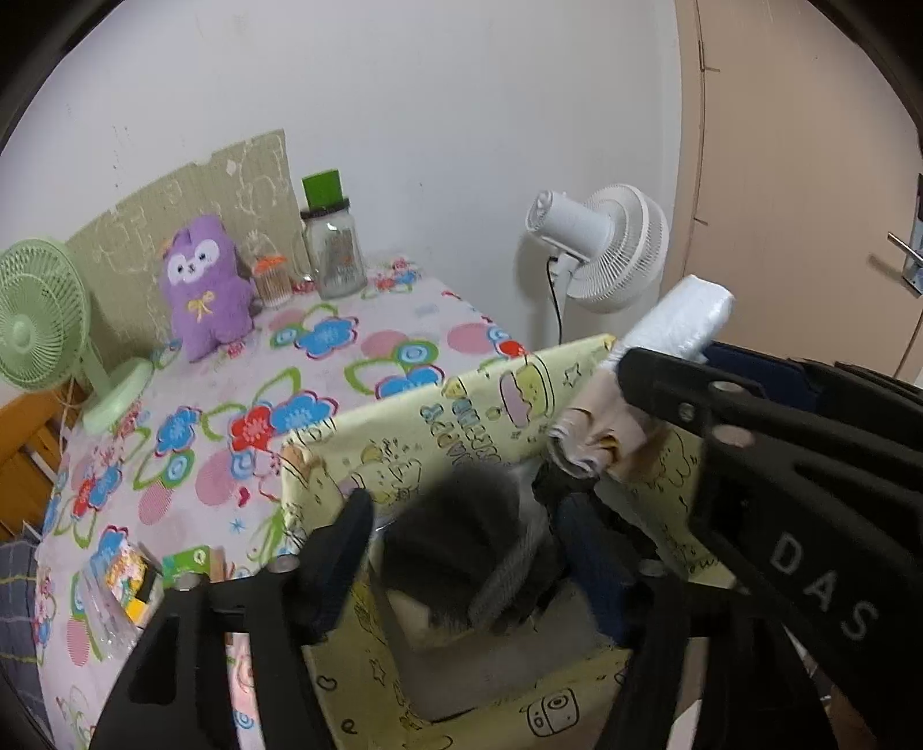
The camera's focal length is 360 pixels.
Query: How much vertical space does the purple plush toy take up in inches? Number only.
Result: 6.5
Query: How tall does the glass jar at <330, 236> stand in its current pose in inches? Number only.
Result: 5.0
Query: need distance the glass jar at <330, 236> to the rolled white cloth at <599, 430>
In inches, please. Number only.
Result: 18.0
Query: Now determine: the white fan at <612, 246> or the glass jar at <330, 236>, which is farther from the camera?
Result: white fan
